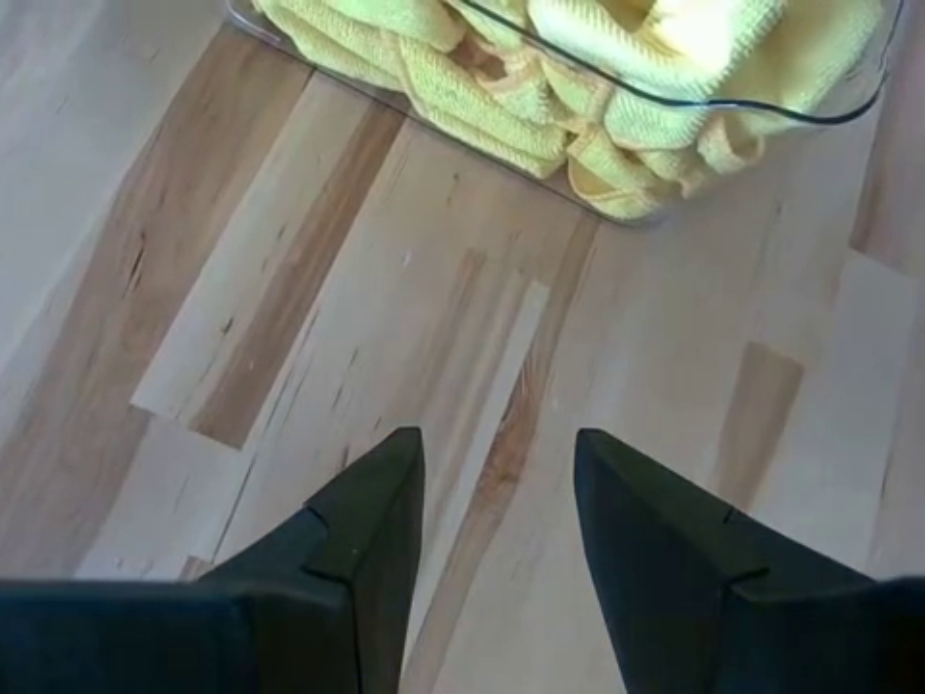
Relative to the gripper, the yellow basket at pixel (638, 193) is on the right.
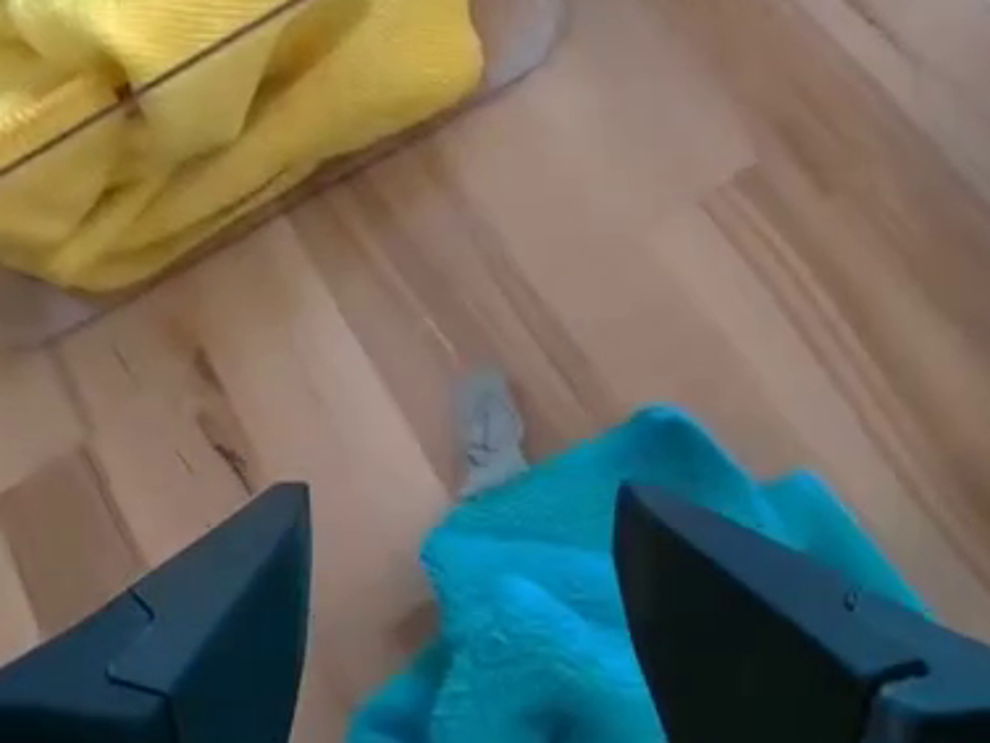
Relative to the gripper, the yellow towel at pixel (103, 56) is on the left.
